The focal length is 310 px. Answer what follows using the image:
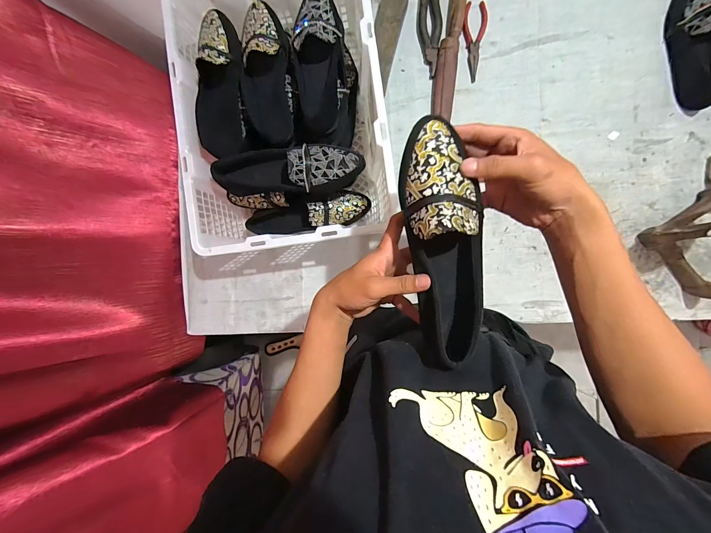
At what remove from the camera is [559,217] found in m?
0.31

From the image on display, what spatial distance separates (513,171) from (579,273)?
125mm

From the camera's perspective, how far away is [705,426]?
0.27 metres

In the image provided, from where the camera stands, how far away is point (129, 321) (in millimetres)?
639

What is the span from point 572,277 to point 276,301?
0.53 m

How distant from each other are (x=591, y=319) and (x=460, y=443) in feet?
0.64

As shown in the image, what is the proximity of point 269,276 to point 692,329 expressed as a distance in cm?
158.2

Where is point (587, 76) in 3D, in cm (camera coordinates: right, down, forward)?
(45.3, -37.1, 60.3)

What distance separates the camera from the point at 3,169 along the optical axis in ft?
1.56

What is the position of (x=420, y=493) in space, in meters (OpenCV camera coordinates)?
(0.038, 0.132, 0.180)

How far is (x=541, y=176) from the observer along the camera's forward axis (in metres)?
0.28

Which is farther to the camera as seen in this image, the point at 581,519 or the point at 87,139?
the point at 87,139

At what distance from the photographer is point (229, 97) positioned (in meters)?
0.54

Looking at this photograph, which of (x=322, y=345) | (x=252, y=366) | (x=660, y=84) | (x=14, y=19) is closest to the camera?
(x=322, y=345)

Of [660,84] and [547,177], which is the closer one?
[547,177]

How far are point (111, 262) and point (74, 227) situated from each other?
0.08 m

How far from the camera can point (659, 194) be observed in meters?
0.59

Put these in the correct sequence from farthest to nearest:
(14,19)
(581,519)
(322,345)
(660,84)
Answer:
1. (660,84)
2. (14,19)
3. (322,345)
4. (581,519)

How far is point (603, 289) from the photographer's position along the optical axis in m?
0.30

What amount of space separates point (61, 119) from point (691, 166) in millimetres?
1153

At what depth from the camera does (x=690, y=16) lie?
0.55 meters

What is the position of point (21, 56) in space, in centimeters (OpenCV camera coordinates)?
(-52.4, -33.0, 48.5)
